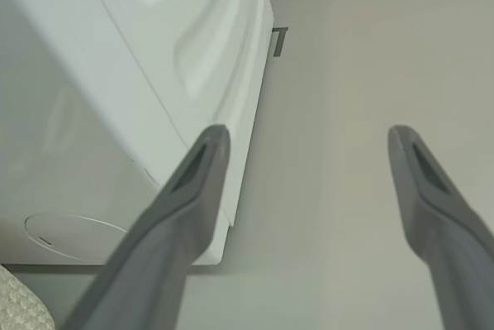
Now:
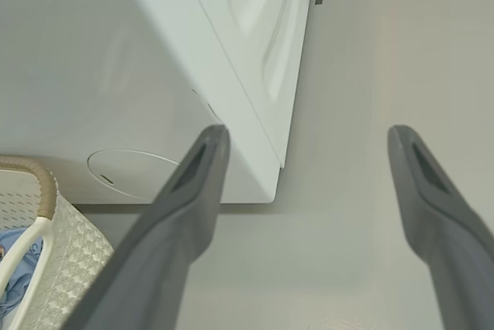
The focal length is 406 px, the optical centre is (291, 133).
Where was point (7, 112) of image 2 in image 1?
out of view
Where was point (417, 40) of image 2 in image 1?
[370, 95]
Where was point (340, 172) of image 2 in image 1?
[292, 229]
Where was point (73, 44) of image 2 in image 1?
[5, 113]
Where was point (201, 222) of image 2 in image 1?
on the gripper
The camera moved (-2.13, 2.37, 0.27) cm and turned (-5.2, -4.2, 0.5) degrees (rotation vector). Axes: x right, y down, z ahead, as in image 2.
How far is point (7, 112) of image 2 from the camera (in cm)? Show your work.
Match in image 1: out of view, so can't triangulate
Estimated depth ≈ 33.5 cm
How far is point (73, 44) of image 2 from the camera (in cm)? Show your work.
Match in image 1: (5, 113)
Lens distortion: small
Without the rotation = (5, 113) rotated by (5.2, 4.2, -0.5) degrees = (45, 80)
Parallax in y = 80 - 44 = 36 px
Pixels from centre = 80 - 133 = -53 px
Depth = (focal length * move down - pixels from centre * move ahead) / parallax = (406 * 2.37 - (-53) * 0.27) / 36 = (962.22 - (-14.31)) / 36 = 976.53 / 36 = 27.1 cm
